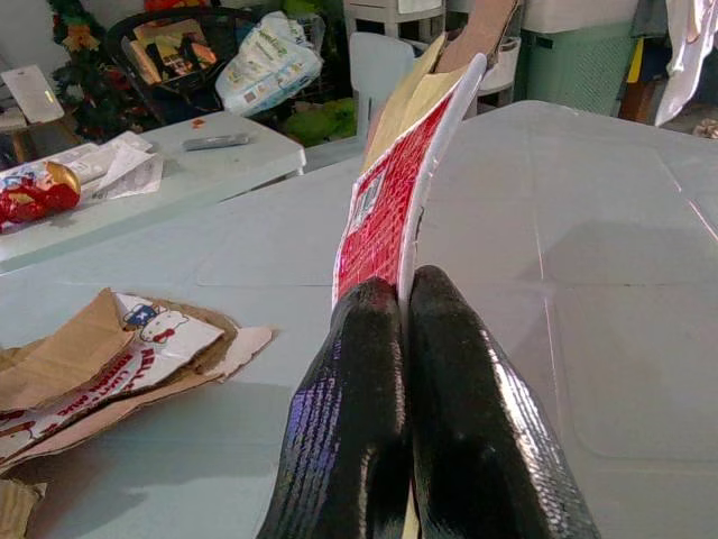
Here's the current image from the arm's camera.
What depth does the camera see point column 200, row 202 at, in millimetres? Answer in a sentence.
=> Seen from the camera, point column 200, row 202 lies at a depth of 1001 mm.
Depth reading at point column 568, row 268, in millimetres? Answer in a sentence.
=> Seen from the camera, point column 568, row 268 lies at a depth of 265 mm.
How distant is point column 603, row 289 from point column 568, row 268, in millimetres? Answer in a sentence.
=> The distance of point column 568, row 268 from point column 603, row 289 is about 23 mm.
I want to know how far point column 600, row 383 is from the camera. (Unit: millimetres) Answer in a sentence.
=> Point column 600, row 383 sits 196 mm from the camera.
